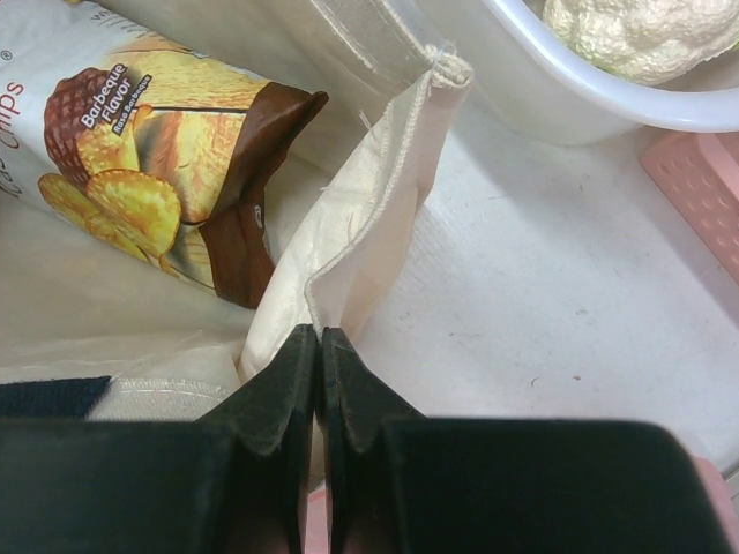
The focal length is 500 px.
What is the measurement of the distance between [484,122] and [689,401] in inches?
9.40

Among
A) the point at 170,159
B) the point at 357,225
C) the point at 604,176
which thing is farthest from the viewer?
the point at 604,176

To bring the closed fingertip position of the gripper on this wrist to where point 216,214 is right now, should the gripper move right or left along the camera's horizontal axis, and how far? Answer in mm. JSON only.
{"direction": "left", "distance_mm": 67}

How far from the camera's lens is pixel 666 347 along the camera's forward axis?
36.1cm

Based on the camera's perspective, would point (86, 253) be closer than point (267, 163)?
No

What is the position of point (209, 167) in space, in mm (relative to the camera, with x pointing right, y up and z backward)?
(-83, 56, -252)

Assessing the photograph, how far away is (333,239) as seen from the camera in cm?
14.7

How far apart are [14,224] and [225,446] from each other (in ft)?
1.165

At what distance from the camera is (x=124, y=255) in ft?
1.077

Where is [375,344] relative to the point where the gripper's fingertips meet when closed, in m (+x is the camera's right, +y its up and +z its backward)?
(0.019, -0.030, -0.211)

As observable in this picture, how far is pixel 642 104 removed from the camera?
0.698 ft

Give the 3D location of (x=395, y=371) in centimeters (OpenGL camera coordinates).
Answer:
(1.8, -6.7, -36.0)

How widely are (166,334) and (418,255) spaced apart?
0.179 metres

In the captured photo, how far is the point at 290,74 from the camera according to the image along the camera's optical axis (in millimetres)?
266

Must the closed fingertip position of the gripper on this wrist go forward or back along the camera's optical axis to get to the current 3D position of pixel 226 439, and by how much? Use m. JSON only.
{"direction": "back", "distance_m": 0.114}

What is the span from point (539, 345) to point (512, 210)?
0.316ft

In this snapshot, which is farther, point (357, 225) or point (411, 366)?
point (411, 366)

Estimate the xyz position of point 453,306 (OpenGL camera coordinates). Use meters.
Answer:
(0.058, -0.021, -0.360)

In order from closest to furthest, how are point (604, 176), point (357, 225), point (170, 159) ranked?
point (357, 225)
point (170, 159)
point (604, 176)

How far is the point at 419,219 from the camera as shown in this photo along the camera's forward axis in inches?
14.13

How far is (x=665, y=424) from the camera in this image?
361mm

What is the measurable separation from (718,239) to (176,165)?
33.8 cm

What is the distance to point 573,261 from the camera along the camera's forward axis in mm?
360

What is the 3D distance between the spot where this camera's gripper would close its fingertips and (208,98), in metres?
0.164

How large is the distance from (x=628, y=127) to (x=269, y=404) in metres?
0.286

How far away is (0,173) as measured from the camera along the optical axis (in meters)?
0.289

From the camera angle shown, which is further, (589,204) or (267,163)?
(589,204)
